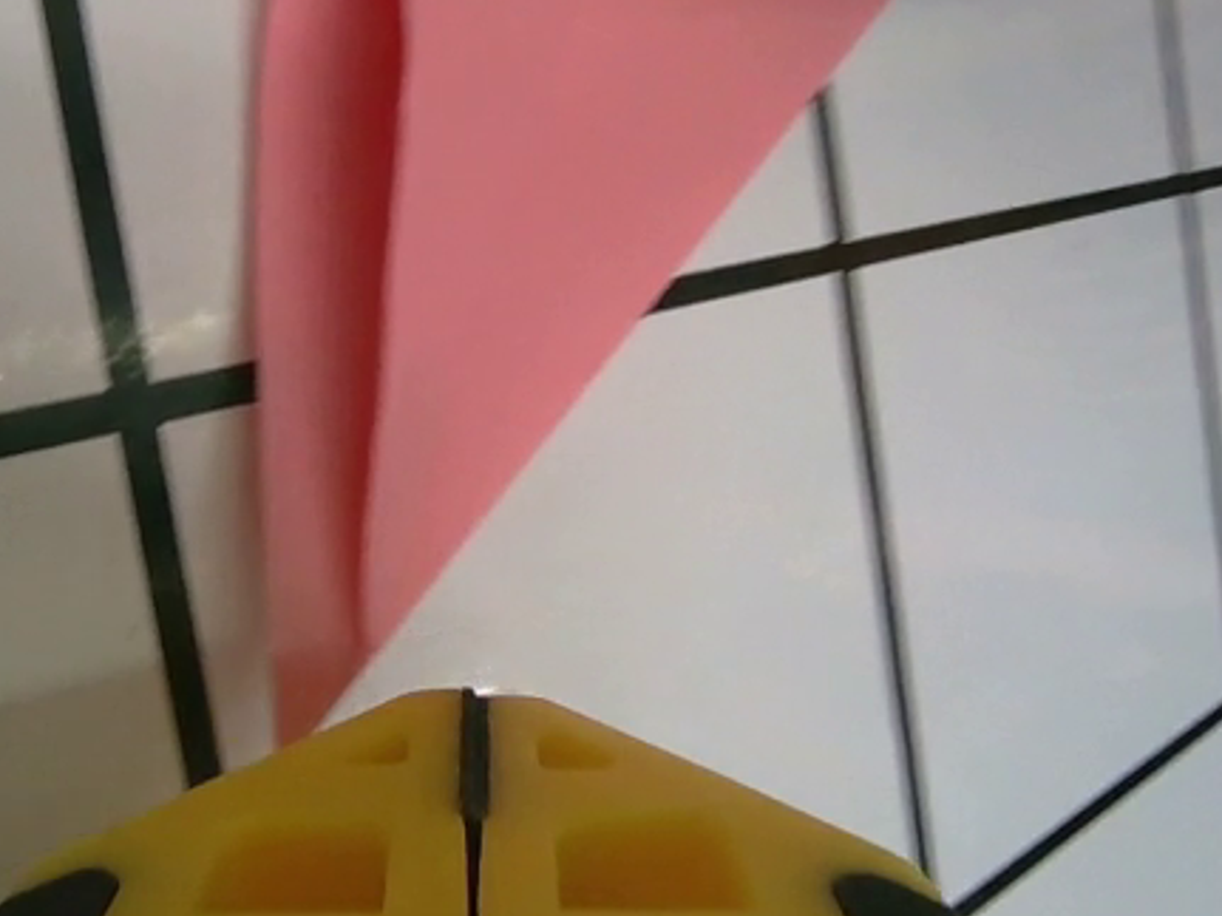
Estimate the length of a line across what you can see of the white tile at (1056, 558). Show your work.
Physical size ≈ 9.3 cm
Endpoints: (1017, 240), (1086, 794)
Size in pixels = sqrt((1086 - 1017)^2 + (794 - 240)^2) = 558 px
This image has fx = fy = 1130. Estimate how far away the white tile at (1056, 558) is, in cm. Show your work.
Depth = focal length * physical size / size in pixels = 1130 * 9.3 / 558 = 18.8 cm
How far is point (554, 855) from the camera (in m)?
0.066
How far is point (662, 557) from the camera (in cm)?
13.7
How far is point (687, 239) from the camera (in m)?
0.140
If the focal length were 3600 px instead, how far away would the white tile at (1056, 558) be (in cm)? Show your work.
Depth = focal length * physical size / size in pixels = 3600 * 9.3 / 558 = 60.0 cm
